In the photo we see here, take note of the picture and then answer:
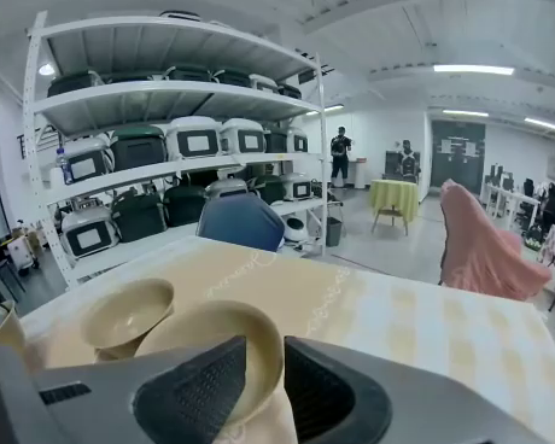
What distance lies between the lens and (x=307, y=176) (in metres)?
1.759

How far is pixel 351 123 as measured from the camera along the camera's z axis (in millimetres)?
4630

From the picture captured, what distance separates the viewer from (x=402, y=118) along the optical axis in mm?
3754

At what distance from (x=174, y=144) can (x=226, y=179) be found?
0.503 meters

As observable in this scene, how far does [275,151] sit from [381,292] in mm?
1347

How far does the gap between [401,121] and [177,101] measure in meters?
4.893

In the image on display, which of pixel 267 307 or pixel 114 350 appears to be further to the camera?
pixel 267 307

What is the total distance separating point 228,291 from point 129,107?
1.270m

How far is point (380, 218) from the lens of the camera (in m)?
2.916

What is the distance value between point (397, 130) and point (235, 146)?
15.233 ft

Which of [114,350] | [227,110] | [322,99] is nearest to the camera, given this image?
[114,350]

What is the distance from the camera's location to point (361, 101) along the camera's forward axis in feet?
14.072

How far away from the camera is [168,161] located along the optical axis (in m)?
0.901

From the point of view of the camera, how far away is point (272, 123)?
73.60 inches

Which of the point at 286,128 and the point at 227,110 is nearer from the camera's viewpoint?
the point at 227,110

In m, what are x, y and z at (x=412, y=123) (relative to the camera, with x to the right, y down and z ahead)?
(3.188, -2.420, 3.632)

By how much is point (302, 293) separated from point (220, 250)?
0.786 ft

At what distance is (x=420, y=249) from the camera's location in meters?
1.915

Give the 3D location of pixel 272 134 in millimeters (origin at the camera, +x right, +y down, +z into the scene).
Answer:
(-36, -663, 1332)

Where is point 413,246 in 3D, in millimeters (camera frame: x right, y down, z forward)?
(1702, 263, 1987)

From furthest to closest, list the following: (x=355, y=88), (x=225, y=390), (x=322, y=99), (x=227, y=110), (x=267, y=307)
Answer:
(x=355, y=88), (x=322, y=99), (x=227, y=110), (x=267, y=307), (x=225, y=390)

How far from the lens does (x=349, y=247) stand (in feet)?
6.732
